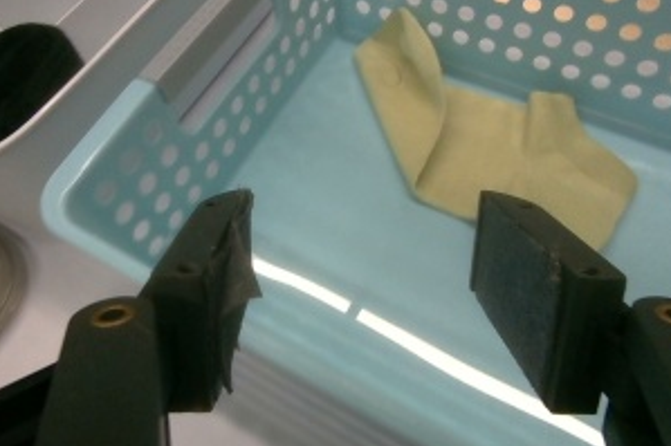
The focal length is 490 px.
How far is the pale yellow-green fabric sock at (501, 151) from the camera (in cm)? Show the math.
Real size ~ 14.8 cm
Edges: (361, 77), (620, 215)
Size in the image = sqrt((620 - 361)**2 + (215 - 77)**2) = 293 px
Distance = focal length * real size / size in the image = 490 * 14.8 / 293 = 24.8 cm
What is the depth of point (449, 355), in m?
0.208
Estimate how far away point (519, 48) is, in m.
0.254
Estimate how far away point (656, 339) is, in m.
0.061
